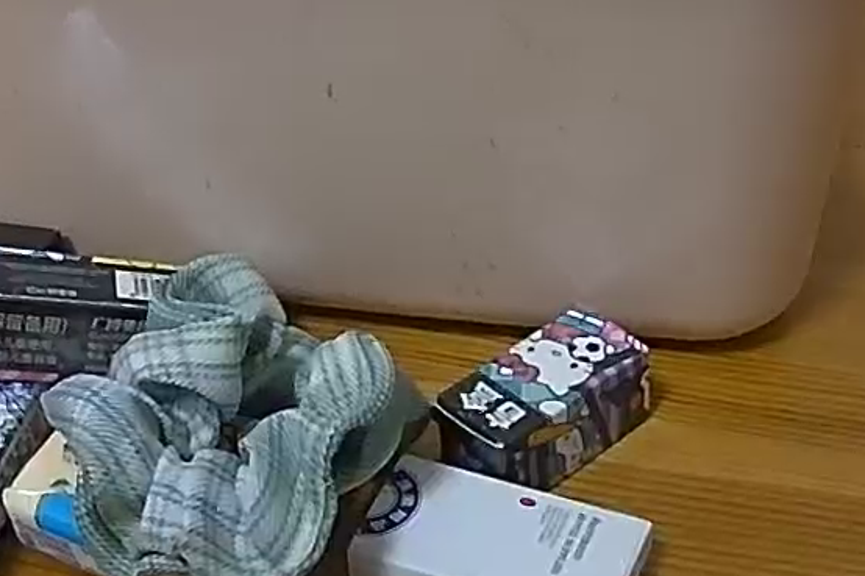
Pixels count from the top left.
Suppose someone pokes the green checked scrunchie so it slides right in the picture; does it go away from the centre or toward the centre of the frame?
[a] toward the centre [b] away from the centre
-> a
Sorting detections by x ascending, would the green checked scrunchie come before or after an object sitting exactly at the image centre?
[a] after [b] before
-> b
